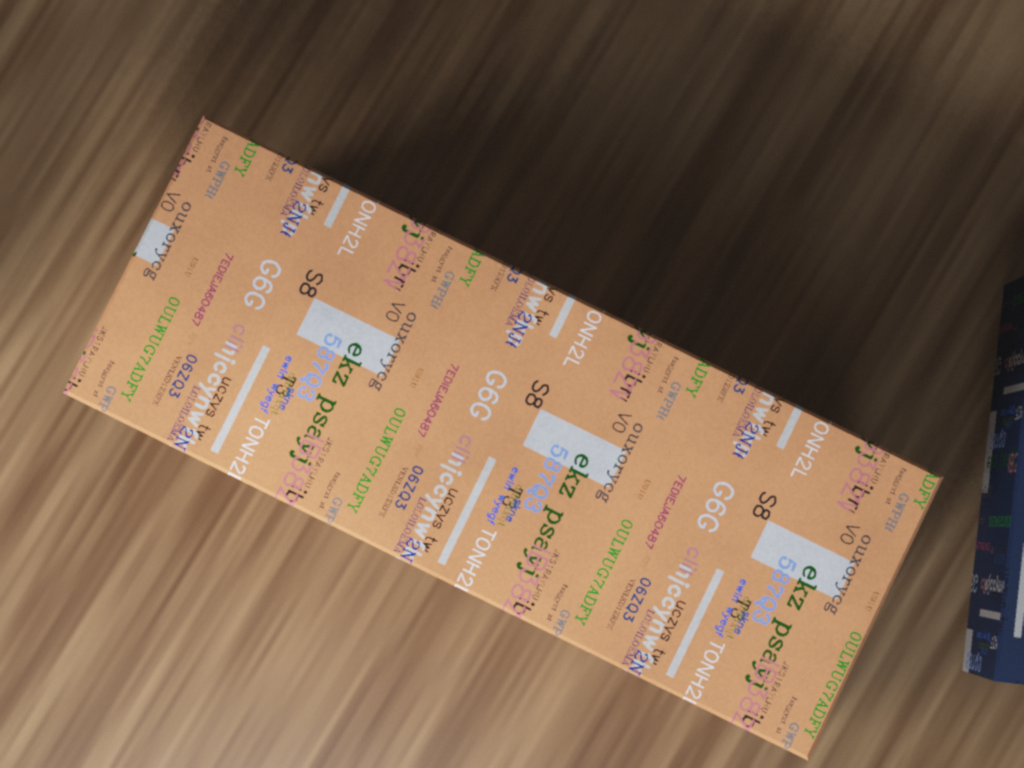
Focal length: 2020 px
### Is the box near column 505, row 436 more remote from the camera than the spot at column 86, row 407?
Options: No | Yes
No

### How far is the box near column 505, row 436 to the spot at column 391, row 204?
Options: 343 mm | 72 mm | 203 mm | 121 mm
121 mm

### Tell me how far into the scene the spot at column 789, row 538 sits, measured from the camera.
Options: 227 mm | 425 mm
425 mm

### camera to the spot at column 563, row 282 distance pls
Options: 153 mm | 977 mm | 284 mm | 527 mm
527 mm

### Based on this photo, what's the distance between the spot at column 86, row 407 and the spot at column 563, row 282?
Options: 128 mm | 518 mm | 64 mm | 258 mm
128 mm

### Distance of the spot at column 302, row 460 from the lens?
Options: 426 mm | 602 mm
426 mm

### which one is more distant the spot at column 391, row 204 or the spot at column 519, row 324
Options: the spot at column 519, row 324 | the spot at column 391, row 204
the spot at column 391, row 204

